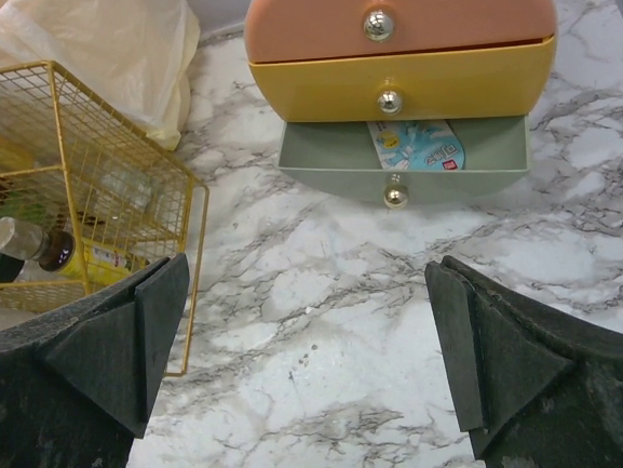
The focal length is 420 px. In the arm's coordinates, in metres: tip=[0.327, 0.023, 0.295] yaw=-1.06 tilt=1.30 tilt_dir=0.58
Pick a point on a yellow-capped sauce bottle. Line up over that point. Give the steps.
Yellow-capped sauce bottle: pixel (23, 240)
Going straight down, the gripper lands at: (399, 350)
Offset right in the picture ≈ -0.263 m
Offset up in the picture ≈ 0.071 m
Picture right, in the arm's axes = (cos(yaw), sin(yaw)) = (cos(-1.06), sin(-1.06)) = (0.489, -0.872)
Picture up, in the arm's axes = (-sin(yaw), cos(yaw)) = (0.872, 0.489)
Move = offset right · picture right + offset up · picture up = -0.263 · (0.489, -0.872) + 0.071 · (0.872, 0.489) = (-0.067, 0.264) m
New position = tip + move = (0.327, 0.023) + (-0.067, 0.264) = (0.260, 0.287) m
Distance to move = √((-0.067)² + 0.264²) = 0.272 m
Lined up before the move (within 0.02 m)? 0.272 ≥ 0.02, so no
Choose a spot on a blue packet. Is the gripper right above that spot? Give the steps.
Blue packet: pixel (406, 144)
Going straight down, the gripper lands at: (399, 350)
Offset right in the picture ≈ 0.029 m
Offset up in the picture ≈ 0.190 m
Picture right, in the arm's axes = (cos(yaw), sin(yaw)) = (cos(-1.06), sin(-1.06)) = (0.489, -0.872)
Picture up, in the arm's axes = (-sin(yaw), cos(yaw)) = (0.872, 0.489)
Move = offset right · picture right + offset up · picture up = 0.029 · (0.489, -0.872) + 0.190 · (0.872, 0.489) = (0.180, 0.068) m
New position = tip + move = (0.327, 0.023) + (0.180, 0.068) = (0.507, 0.091) m
Distance to move = √(0.180² + 0.068²) = 0.192 m
Lined up (within 0.02 m)? 0.192 ≥ 0.02, so no
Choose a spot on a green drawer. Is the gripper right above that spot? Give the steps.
Green drawer: pixel (333, 159)
Going straight down, the gripper lands at: (399, 350)
Offset right in the picture ≈ -0.046 m
Offset up in the picture ≈ 0.185 m
Picture right, in the arm's axes = (cos(yaw), sin(yaw)) = (cos(-1.06), sin(-1.06)) = (0.489, -0.872)
Picture up, in the arm's axes = (-sin(yaw), cos(yaw)) = (0.872, 0.489)
Move = offset right · picture right + offset up · picture up = -0.046 · (0.489, -0.872) + 0.185 · (0.872, 0.489) = (0.139, 0.131) m
New position = tip + move = (0.327, 0.023) + (0.139, 0.131) = (0.466, 0.154) m
Distance to move = √(0.139² + 0.131²) = 0.191 m
Lined up (within 0.02 m)? 0.191 ≥ 0.02, so no
